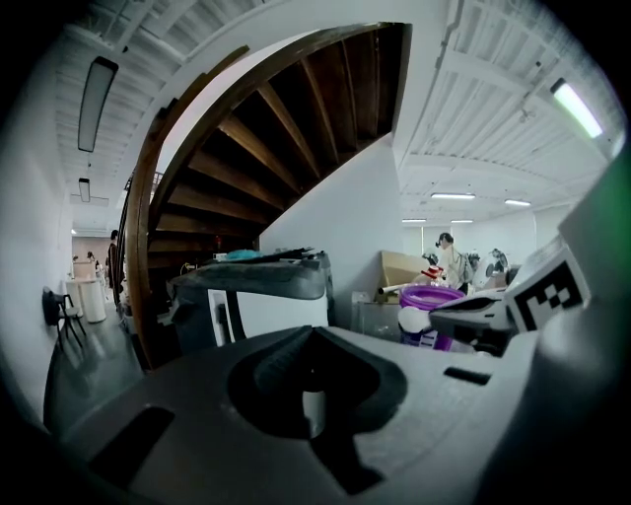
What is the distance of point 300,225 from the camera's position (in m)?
1.70

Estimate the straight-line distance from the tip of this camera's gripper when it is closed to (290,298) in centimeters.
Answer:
33.9

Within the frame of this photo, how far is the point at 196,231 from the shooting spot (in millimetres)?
1086

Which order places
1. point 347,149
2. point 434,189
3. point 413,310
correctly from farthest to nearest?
1. point 434,189
2. point 347,149
3. point 413,310

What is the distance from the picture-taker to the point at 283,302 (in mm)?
424

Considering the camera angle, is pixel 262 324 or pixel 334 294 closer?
pixel 262 324

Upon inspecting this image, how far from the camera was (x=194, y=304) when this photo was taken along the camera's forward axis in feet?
1.38

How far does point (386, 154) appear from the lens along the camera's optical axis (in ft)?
4.69

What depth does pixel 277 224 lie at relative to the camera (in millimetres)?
1769

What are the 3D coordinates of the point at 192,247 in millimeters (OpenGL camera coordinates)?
(-1186, 55, -1239)

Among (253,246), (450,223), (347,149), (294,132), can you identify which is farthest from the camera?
(450,223)

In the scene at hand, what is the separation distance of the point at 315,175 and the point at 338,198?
14.22 inches

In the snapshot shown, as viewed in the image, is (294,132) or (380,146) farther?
(380,146)

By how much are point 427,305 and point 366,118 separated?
164.7 cm

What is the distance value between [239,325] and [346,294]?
1.37 meters

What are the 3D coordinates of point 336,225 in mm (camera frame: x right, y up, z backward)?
(262, 299, -1604)

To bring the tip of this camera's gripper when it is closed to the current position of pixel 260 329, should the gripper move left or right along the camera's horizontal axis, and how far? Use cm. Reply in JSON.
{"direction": "left", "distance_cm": 16.8}

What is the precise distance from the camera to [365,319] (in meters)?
0.54

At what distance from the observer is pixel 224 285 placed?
42.2 cm

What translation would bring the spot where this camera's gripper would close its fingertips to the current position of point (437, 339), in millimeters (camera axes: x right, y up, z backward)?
(268, -140, -134)

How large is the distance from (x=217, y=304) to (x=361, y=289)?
57.13 inches

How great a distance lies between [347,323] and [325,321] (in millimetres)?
1231

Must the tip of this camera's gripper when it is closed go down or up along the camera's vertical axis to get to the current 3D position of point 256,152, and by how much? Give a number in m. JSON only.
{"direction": "up", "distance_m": 0.724}

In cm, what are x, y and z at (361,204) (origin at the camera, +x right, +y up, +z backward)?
(52.7, 52.1, -153.0)

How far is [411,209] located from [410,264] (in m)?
3.64

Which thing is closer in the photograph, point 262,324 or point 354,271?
point 262,324

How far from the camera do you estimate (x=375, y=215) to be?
4.961 feet
